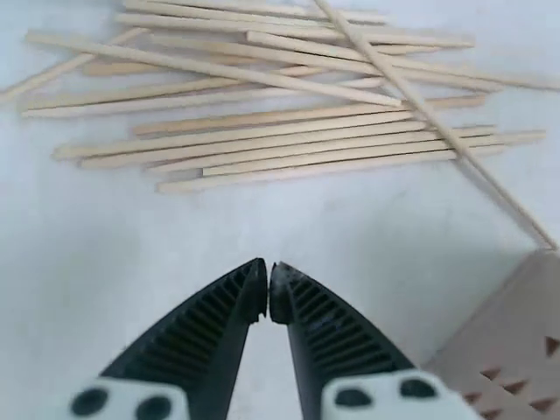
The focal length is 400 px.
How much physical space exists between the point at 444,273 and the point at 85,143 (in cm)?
23.1

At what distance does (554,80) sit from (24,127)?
32.3 centimetres

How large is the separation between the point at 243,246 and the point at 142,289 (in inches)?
2.50

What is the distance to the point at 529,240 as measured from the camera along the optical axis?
0.254 metres

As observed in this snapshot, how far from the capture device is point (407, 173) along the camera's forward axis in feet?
0.817

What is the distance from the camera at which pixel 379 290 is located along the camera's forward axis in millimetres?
248

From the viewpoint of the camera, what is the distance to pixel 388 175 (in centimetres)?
24.9

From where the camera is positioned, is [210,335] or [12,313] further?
[12,313]

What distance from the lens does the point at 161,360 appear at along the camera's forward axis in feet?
0.292

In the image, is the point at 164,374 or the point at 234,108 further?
the point at 234,108

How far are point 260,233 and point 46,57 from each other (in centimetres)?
15.7

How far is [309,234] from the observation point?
0.805 feet

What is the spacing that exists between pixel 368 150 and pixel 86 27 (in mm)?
178

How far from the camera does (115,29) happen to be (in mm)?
227

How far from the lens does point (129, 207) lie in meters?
0.231

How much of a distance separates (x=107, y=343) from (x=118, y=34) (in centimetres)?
17.7

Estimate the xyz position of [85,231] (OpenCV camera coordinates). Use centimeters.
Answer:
(-10.9, 1.6, 22.8)

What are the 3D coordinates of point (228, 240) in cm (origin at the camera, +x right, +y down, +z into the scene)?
(-2.8, 2.2, 23.8)

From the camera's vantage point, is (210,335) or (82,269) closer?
(210,335)

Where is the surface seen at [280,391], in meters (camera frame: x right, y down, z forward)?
(0.003, 0.113, 0.241)

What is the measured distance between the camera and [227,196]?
23.8cm
